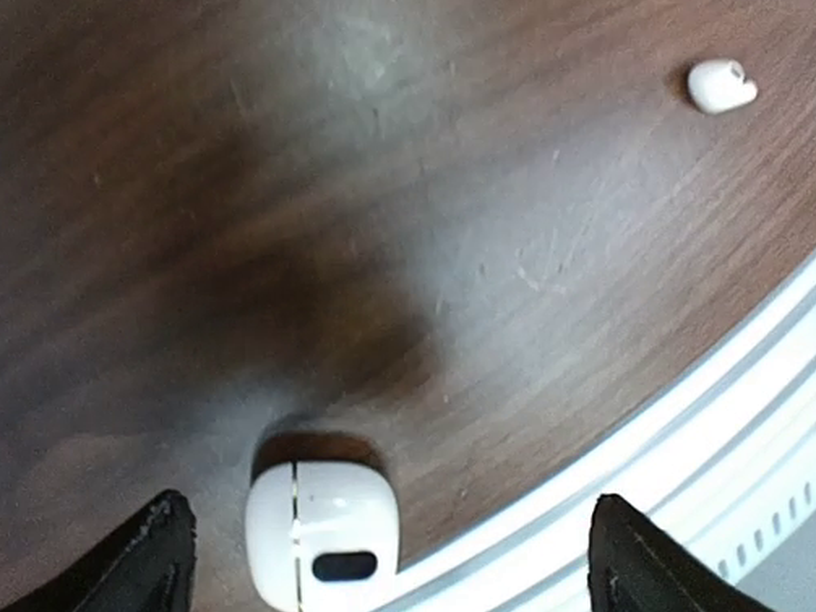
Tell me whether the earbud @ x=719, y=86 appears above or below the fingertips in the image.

above

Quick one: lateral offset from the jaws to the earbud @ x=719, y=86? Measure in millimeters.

103 mm right

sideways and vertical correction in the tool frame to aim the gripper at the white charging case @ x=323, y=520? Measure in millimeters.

18 mm left, 37 mm down

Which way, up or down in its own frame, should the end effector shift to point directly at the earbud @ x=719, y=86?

up

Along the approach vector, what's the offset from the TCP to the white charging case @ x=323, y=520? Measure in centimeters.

~2.9 cm

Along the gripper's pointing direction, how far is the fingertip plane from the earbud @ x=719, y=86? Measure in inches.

~3.6 in

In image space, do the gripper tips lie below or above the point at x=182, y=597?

above

